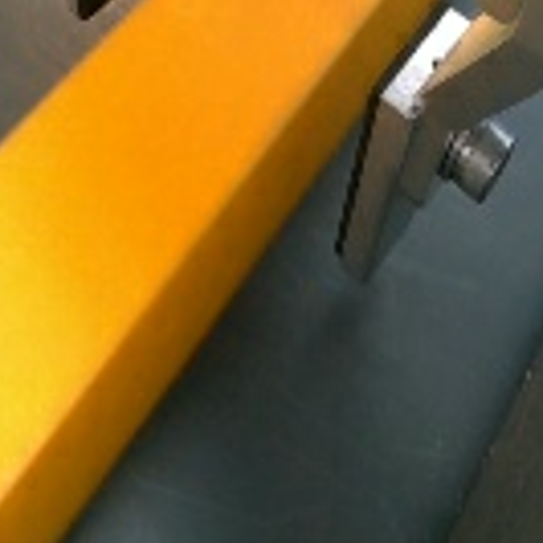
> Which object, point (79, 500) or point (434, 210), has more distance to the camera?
point (434, 210)
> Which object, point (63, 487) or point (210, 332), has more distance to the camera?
point (210, 332)
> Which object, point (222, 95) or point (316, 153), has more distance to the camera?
point (316, 153)
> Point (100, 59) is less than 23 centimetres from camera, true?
yes
